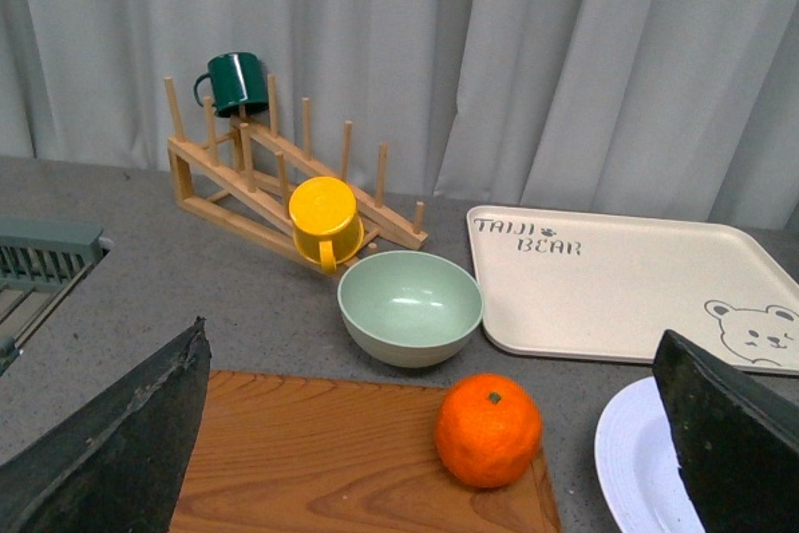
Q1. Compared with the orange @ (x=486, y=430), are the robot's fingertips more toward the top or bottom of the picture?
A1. top

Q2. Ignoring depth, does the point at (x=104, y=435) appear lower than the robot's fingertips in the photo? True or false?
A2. true

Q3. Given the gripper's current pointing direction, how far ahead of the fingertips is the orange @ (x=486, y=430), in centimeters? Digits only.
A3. 17.2

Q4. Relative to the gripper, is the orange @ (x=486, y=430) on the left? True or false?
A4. false

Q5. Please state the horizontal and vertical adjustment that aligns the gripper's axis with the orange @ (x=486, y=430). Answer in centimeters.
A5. right: 6.4, down: 21.7

